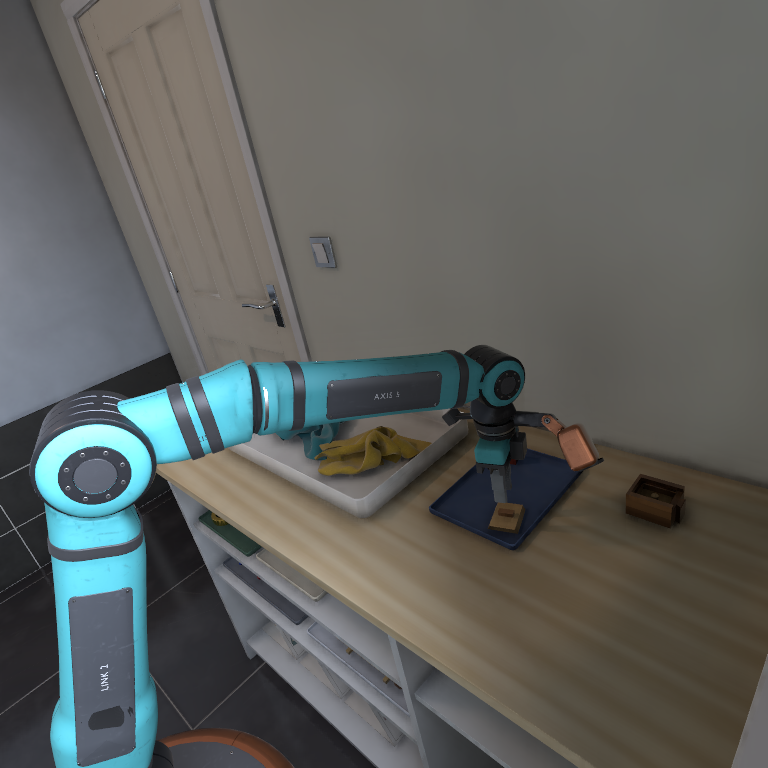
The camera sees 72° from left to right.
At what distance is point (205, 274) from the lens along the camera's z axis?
6.627 feet

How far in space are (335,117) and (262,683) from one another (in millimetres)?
1639

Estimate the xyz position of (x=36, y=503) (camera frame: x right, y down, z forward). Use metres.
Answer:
(-1.525, 0.525, 2.310)

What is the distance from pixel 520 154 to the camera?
95.8 centimetres

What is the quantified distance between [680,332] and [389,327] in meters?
0.715

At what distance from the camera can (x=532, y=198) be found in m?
0.980

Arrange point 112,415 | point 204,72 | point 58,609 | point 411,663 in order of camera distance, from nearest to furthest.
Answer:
point 112,415, point 58,609, point 411,663, point 204,72

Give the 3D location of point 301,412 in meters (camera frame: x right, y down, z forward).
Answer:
(-0.104, 0.036, 0.662)

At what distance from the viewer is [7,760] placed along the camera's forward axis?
1.583 metres

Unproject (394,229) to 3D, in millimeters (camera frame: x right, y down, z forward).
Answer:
(25, -366, 1248)

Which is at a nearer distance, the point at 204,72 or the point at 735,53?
the point at 735,53

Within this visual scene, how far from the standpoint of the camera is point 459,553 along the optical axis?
2.973 ft

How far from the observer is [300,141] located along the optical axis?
1.333 meters

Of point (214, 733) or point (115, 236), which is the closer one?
point (214, 733)

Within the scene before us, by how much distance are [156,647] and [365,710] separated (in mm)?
865

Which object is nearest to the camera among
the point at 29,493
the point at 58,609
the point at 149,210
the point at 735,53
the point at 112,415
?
the point at 112,415

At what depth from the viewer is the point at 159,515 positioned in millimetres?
2560

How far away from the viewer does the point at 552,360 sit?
1.108 metres

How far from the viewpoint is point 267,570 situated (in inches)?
49.92

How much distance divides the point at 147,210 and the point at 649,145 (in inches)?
74.77

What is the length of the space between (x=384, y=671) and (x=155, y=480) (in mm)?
2064

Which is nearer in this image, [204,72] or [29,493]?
[204,72]

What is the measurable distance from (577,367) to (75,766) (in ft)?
3.375
